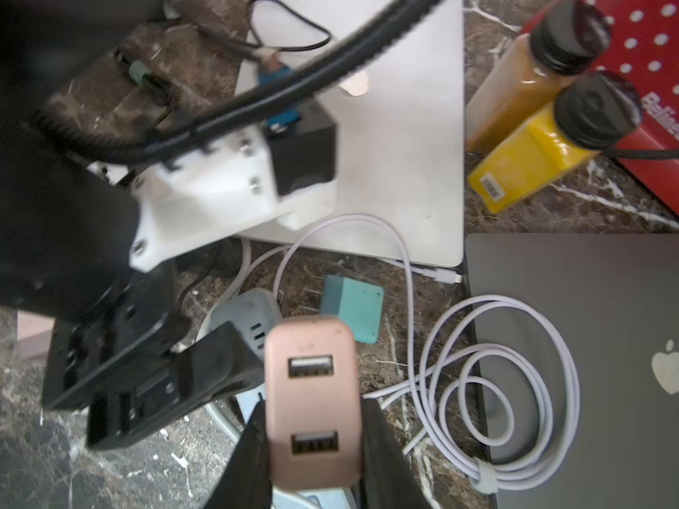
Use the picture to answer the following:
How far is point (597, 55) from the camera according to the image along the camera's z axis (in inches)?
7.36

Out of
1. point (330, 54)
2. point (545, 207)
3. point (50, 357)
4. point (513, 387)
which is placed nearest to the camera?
point (330, 54)

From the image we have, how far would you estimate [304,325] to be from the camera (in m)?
0.082

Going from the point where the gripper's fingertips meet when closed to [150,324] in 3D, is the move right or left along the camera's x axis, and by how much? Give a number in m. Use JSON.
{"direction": "left", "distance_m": 0.059}

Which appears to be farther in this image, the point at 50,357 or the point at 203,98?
the point at 203,98

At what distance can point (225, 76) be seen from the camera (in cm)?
27.1

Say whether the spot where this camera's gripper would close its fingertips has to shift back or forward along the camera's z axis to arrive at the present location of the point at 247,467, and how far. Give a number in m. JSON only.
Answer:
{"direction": "back", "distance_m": 0.031}

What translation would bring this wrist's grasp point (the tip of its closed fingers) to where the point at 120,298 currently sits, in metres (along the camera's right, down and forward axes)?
(-0.079, -0.034, 0.011)

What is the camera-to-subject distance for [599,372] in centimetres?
23.9

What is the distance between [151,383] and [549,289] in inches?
11.24

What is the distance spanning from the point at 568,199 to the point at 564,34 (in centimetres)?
14.9

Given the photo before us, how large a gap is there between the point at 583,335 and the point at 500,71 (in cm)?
20.3

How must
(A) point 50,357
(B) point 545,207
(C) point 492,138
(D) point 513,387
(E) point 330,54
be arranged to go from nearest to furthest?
(E) point 330,54 → (A) point 50,357 → (D) point 513,387 → (C) point 492,138 → (B) point 545,207

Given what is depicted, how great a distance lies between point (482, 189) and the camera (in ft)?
0.856

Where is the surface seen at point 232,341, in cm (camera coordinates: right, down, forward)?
(-4.4, 3.3, 11.4)

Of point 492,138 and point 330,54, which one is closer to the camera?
point 330,54

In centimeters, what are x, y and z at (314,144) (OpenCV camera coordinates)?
(-1.0, -4.1, 11.2)

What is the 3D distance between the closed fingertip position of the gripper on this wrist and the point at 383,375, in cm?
14.7

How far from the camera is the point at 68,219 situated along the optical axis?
87 mm

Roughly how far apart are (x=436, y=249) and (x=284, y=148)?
173 millimetres

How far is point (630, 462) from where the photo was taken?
0.227 meters

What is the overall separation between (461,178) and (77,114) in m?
0.354

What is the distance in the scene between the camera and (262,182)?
0.366 ft

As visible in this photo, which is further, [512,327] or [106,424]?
[512,327]

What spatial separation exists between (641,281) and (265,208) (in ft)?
1.052

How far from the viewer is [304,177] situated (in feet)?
0.386

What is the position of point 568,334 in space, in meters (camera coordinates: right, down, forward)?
(0.180, 0.059, 0.243)
